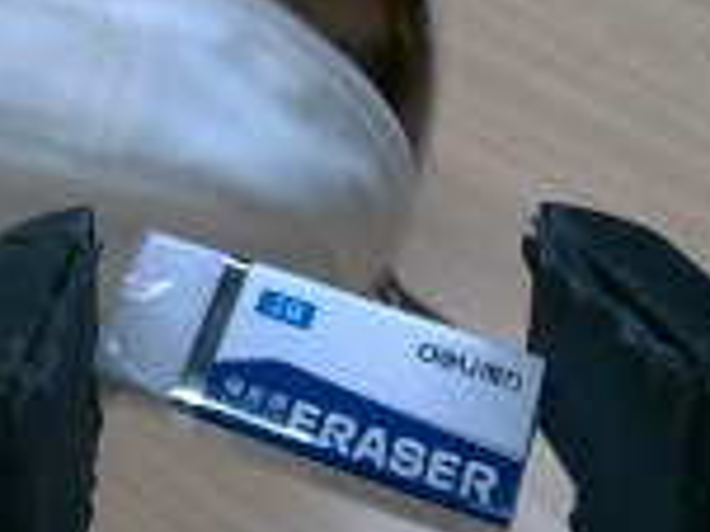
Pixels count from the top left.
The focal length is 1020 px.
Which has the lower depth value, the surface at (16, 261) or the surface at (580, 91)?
Pretty sure it's the surface at (16, 261).
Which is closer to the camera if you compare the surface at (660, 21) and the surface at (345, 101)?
Going with the surface at (345, 101).
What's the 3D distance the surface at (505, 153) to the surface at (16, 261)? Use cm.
The distance is about 23.9 centimeters.
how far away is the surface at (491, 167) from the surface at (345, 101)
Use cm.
Approximately 13.3 centimeters.
